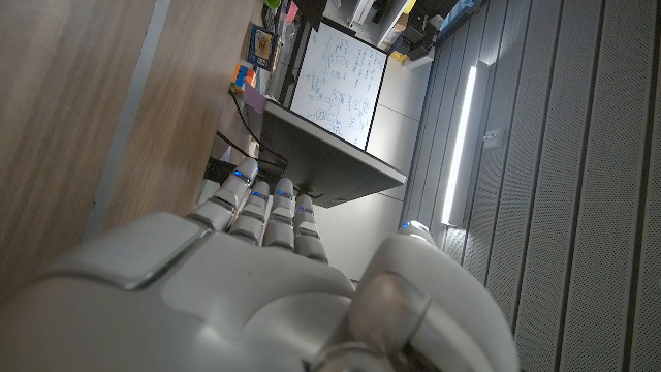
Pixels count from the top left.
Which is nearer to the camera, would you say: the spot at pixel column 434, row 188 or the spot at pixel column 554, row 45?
The spot at pixel column 554, row 45
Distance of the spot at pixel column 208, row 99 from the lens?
About 0.36 meters
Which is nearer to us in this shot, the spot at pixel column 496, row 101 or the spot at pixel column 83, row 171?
The spot at pixel column 83, row 171
